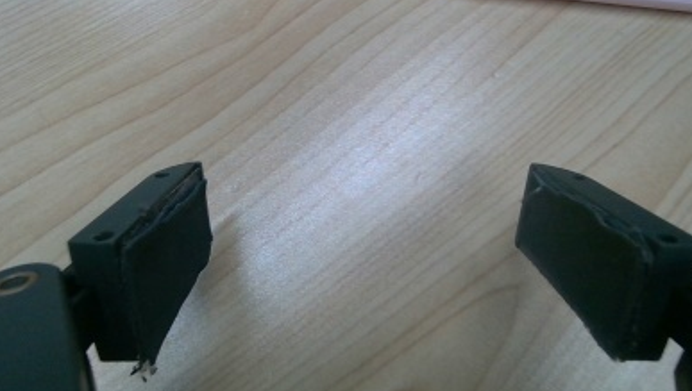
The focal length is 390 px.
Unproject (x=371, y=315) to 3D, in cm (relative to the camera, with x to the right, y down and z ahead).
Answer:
(0.7, 3.3, 10.6)

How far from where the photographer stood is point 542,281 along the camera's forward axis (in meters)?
0.112

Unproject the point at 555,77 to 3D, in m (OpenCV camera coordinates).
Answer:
(0.075, -0.042, 0.138)

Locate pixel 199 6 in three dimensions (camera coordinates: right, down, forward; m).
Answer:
(-0.054, -0.071, 0.141)

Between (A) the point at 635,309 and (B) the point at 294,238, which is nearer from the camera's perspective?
(A) the point at 635,309

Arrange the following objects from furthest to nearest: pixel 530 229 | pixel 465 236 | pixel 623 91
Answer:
pixel 623 91, pixel 465 236, pixel 530 229

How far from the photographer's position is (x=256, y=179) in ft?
0.388

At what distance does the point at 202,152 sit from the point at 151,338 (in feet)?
0.212

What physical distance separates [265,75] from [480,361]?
0.360 feet

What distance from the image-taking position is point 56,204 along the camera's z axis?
4.41 inches

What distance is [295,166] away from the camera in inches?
4.74

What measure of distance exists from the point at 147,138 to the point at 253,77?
0.130 ft

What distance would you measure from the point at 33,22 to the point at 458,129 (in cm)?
15.5

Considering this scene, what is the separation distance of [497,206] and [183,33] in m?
0.123

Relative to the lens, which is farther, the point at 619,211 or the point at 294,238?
the point at 294,238

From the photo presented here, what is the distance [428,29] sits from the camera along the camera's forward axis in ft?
0.468

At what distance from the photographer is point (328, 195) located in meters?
0.118

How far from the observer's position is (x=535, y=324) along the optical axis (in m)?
0.107

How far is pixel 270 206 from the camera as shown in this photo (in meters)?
0.115

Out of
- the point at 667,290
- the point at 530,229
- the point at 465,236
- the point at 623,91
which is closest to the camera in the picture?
the point at 667,290

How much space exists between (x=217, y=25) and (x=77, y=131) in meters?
0.059

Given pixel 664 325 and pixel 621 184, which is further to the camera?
pixel 621 184

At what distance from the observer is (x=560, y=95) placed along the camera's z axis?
0.444 ft
